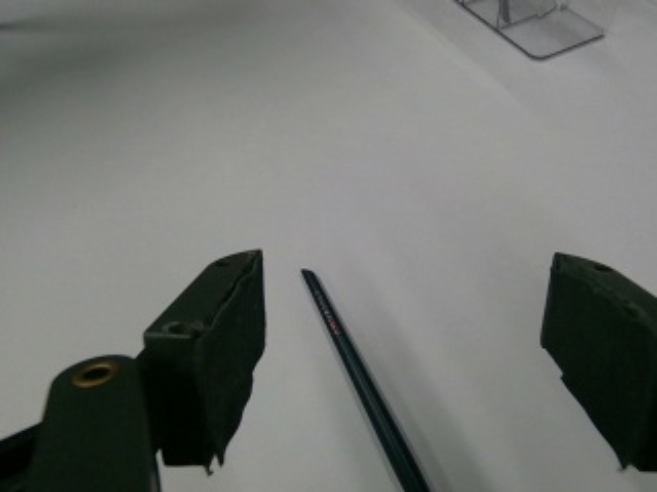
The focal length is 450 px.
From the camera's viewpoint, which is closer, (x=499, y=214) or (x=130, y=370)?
(x=130, y=370)

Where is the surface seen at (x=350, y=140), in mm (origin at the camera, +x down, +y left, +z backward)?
(-61, -13, -256)

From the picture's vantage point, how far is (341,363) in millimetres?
182

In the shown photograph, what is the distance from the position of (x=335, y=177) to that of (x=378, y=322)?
3.49 inches

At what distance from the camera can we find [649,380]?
2.52 inches

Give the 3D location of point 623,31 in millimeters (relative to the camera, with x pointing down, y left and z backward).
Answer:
(-141, -194, -278)

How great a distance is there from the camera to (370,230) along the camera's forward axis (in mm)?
218

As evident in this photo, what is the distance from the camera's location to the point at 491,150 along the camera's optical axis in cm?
23.5

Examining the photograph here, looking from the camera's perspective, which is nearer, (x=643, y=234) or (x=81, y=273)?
(x=643, y=234)

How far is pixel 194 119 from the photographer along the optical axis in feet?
0.946

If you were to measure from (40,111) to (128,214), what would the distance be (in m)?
0.131

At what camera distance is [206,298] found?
0.264 feet

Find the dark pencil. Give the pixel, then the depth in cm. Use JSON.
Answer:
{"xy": [358, 370], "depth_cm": 17.8}

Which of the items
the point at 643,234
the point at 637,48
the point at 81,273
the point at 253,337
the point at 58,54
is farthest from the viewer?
the point at 58,54

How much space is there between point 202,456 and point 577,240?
0.186 m

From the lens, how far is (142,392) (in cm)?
6.4

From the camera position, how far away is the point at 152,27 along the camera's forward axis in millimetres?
363

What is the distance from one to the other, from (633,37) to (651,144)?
100 mm
